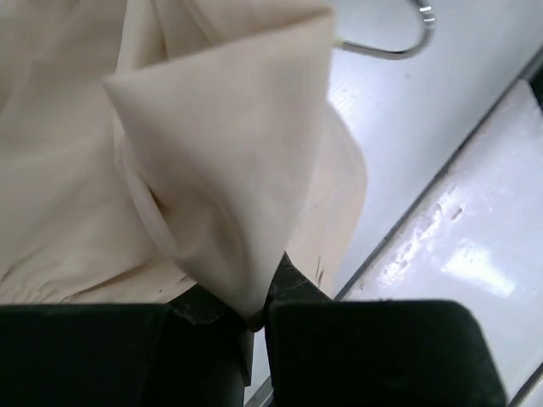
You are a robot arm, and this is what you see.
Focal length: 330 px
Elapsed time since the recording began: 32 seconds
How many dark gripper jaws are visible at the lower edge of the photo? Two dark gripper jaws are visible.
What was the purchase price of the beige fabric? The purchase price of the fabric cannot be determined from the photo.
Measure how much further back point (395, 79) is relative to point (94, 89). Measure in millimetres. 91
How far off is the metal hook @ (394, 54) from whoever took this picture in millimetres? 335
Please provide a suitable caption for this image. Gripper holding a beige cloth
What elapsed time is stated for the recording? 32 seconds
